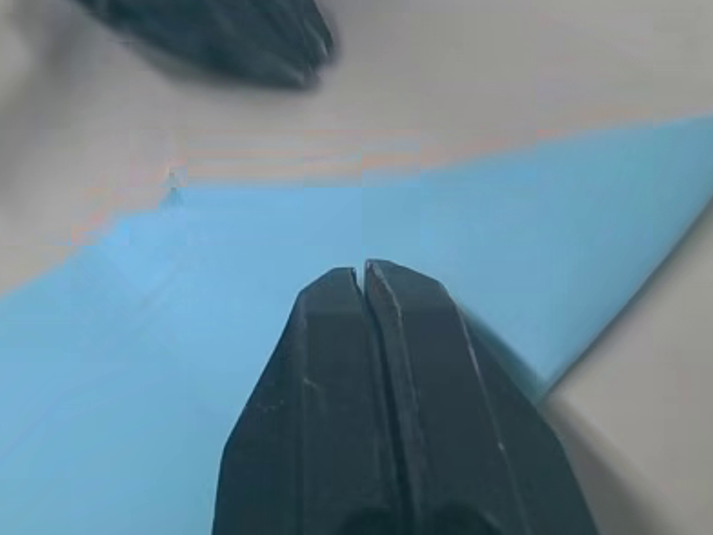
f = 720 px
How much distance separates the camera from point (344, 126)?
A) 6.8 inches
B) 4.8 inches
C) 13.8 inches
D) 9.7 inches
B) 4.8 inches
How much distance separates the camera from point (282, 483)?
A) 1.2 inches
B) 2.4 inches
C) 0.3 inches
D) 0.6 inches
B) 2.4 inches
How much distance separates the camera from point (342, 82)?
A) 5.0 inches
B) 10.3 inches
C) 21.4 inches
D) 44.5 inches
A) 5.0 inches
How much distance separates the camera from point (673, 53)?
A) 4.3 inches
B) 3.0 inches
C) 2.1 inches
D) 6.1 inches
A) 4.3 inches
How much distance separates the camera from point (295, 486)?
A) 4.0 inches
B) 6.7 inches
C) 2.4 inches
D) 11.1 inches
C) 2.4 inches
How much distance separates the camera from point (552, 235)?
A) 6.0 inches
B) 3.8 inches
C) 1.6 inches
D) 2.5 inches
B) 3.8 inches
